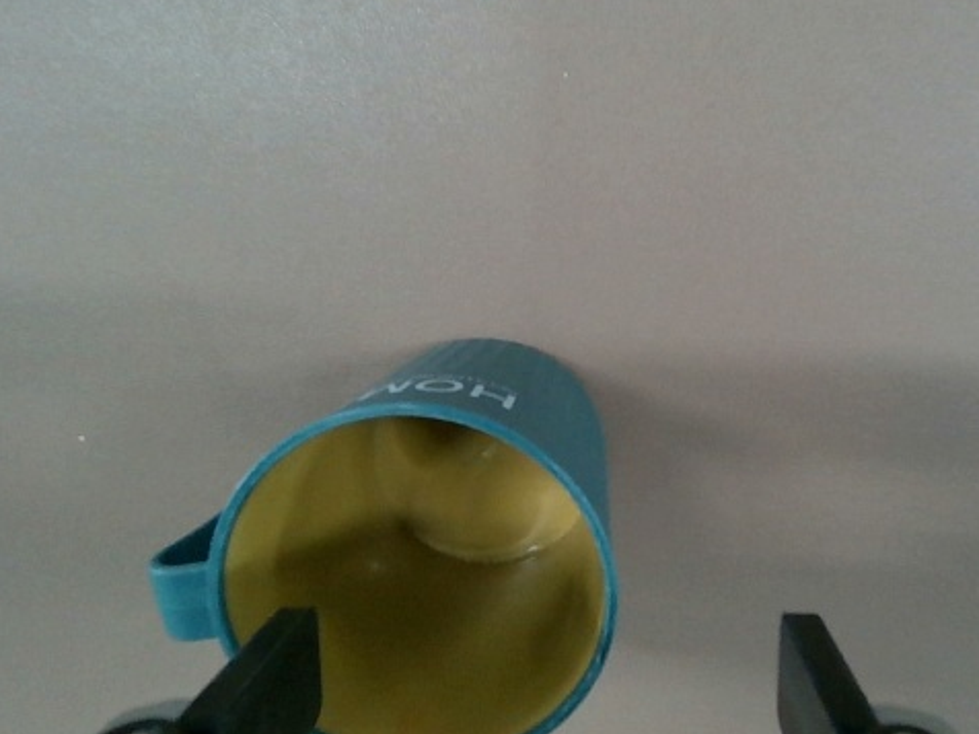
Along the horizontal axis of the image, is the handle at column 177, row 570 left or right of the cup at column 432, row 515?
Left

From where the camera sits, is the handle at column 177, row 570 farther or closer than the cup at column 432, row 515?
Closer

